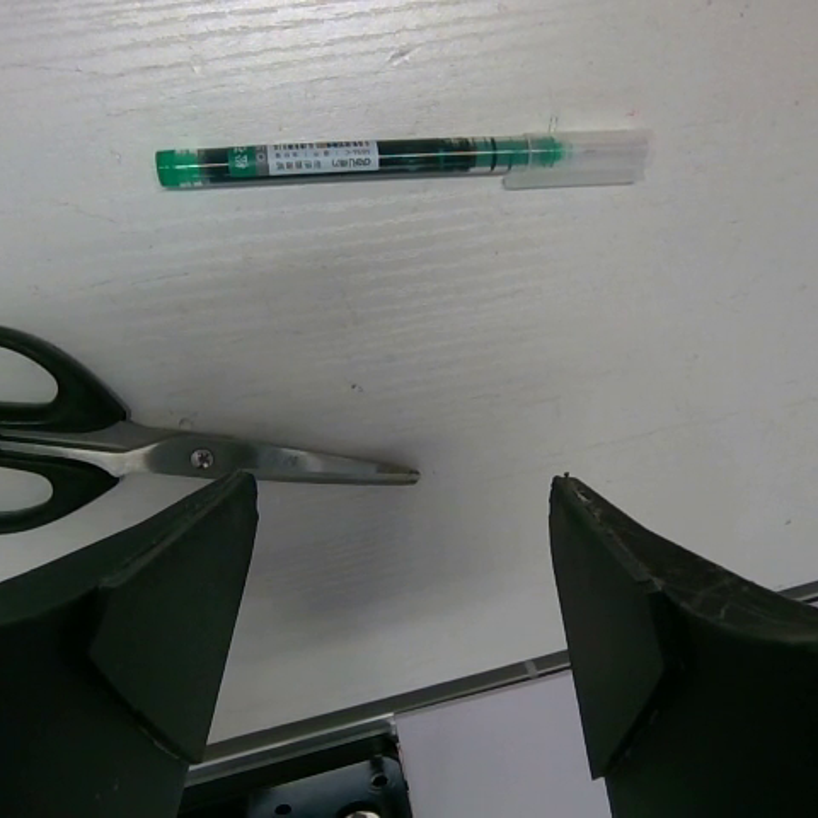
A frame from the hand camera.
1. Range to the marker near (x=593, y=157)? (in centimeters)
20.1 cm
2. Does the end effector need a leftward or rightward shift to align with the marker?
Right
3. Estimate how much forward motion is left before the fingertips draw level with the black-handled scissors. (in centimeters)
3.6 cm
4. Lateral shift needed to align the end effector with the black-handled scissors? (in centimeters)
Left by 9.7 cm
